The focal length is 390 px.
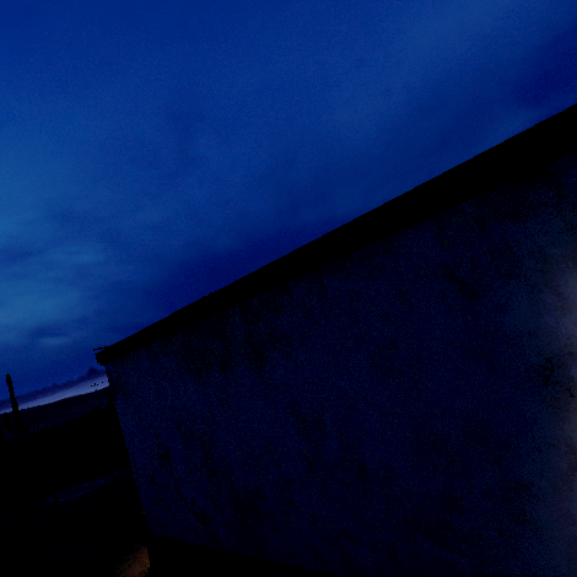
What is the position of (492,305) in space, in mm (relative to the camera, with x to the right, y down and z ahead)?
(1527, 122, 3016)

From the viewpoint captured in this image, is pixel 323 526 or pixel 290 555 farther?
pixel 290 555

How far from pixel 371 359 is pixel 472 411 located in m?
0.91

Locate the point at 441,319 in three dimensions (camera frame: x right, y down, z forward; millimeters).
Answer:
(1245, 253, 3277)

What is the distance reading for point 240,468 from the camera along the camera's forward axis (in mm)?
5255

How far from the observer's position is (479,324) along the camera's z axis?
310 centimetres

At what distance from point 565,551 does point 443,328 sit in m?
1.74

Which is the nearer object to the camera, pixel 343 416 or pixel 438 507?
pixel 438 507

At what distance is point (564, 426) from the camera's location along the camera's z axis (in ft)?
9.37

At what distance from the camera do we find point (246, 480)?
17.1 ft

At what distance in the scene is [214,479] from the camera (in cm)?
567

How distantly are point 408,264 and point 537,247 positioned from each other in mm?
926

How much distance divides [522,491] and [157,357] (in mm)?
4960

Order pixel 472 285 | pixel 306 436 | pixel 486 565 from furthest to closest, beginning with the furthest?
pixel 306 436 > pixel 486 565 > pixel 472 285

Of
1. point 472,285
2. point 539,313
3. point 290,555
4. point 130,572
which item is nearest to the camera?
point 539,313

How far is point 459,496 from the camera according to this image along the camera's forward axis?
341cm

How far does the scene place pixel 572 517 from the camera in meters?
2.91

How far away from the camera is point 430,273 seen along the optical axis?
3.28 metres

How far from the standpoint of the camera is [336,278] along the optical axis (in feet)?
12.6

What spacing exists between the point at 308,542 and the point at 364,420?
72.9 inches

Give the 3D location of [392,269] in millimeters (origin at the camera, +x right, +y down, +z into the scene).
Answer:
(905, -169, 3478)

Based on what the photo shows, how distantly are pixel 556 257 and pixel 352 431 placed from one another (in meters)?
2.39

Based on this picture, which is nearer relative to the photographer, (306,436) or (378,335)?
(378,335)
